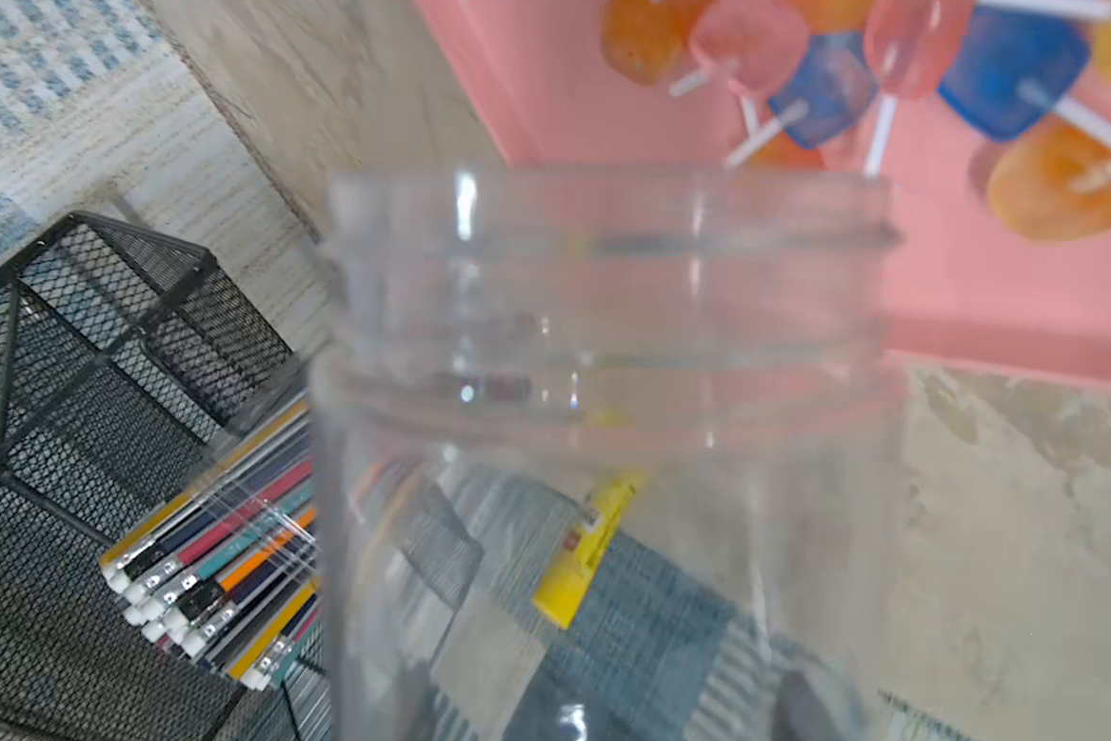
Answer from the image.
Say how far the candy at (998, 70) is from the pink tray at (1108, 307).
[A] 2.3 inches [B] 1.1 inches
A
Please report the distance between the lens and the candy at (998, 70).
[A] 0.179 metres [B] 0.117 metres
B
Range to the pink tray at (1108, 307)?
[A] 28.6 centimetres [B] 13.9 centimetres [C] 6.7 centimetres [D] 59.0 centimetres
B
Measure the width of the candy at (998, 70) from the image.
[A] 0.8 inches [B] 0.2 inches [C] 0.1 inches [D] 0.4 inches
A
